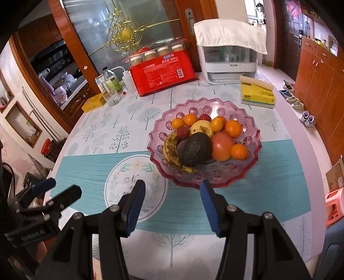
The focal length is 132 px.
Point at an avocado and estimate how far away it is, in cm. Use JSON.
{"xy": [194, 148], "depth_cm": 26.9}
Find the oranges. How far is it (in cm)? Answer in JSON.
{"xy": [239, 152], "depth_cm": 24.8}
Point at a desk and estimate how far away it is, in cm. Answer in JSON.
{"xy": [269, 194], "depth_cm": 23.6}
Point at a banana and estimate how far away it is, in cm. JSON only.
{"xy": [171, 151], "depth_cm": 30.0}
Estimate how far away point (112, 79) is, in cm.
62.8
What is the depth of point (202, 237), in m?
0.229
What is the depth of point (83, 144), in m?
0.520
